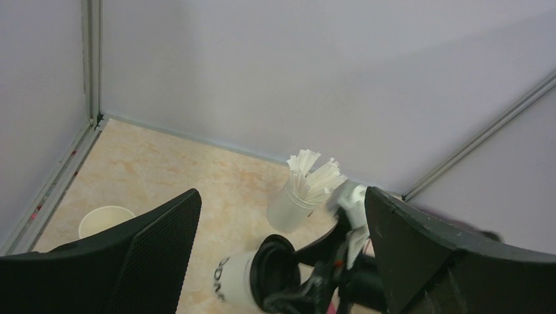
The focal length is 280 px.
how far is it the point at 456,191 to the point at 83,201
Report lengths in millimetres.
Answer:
The 3D distance between the point at 456,191 and the point at 83,201 comes to 1158 mm.
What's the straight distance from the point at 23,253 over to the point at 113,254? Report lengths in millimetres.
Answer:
The distance of the point at 23,253 from the point at 113,254 is about 669 mm.
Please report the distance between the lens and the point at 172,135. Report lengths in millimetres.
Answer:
Along the camera's viewing axis, the point at 172,135 is 877 mm out.
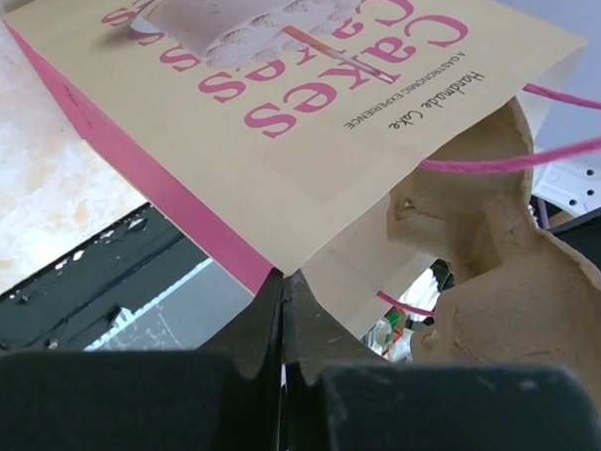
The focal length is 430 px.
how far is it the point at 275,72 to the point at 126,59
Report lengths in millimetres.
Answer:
The 3D distance between the point at 275,72 and the point at 126,59 comes to 76 mm.
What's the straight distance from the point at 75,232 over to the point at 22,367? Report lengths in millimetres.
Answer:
The distance of the point at 75,232 from the point at 22,367 is about 401 mm.
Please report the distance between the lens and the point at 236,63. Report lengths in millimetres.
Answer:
Along the camera's viewing axis, the point at 236,63 is 193 mm out.
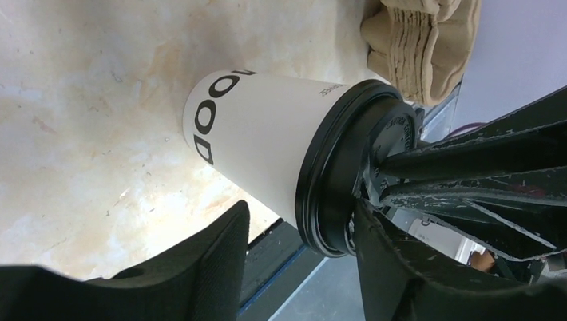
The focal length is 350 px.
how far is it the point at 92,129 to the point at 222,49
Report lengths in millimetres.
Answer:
The 3D distance between the point at 92,129 and the point at 222,49 comes to 89 mm.
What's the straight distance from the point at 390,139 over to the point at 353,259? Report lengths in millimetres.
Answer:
The distance of the point at 390,139 from the point at 353,259 is about 424 mm.
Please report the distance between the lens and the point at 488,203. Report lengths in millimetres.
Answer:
Along the camera's viewing axis, the point at 488,203 is 145 mm out.
